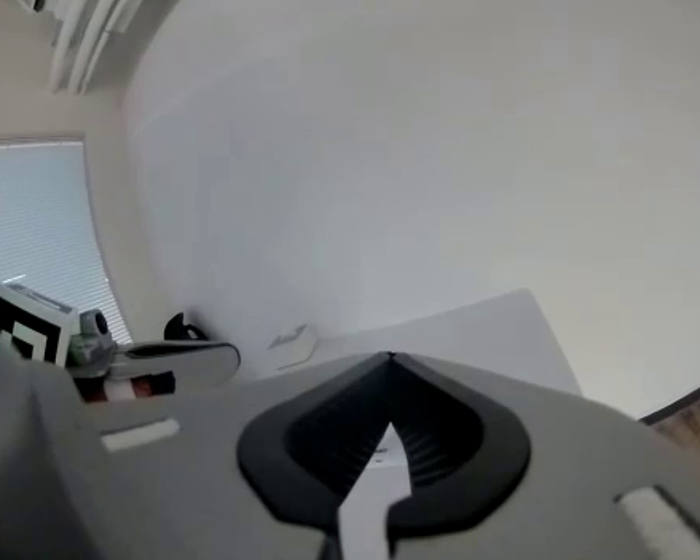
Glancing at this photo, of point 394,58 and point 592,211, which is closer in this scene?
point 592,211

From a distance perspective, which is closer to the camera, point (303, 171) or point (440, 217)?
point (440, 217)

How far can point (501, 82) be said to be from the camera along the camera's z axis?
33.3cm

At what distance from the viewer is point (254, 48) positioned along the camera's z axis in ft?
1.826

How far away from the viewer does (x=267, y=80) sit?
0.577 m

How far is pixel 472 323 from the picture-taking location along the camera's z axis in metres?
0.478

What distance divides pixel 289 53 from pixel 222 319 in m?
1.060

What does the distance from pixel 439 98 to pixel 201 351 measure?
0.593m

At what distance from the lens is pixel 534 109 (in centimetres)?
32.4

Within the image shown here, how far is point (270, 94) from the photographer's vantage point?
0.589 m

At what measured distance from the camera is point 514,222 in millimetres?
436

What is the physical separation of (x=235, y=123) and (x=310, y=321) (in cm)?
71.2

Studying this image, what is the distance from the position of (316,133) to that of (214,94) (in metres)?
0.519

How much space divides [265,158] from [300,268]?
35.6 cm

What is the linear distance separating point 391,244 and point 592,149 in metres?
0.523

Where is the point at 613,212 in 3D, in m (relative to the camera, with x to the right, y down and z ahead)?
(0.566, -0.123, 0.319)

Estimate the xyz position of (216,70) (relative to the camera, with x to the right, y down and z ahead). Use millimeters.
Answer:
(-539, -733, 654)

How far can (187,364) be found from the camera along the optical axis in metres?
0.175

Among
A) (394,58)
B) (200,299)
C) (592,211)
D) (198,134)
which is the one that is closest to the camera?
(592,211)

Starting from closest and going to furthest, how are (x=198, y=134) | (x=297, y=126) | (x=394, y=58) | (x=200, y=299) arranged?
(x=394, y=58)
(x=297, y=126)
(x=198, y=134)
(x=200, y=299)

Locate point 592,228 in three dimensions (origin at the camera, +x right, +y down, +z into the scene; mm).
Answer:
(524, -92, 355)

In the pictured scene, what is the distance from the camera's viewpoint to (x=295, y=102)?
1.847ft

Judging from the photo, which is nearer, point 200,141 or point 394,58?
point 394,58
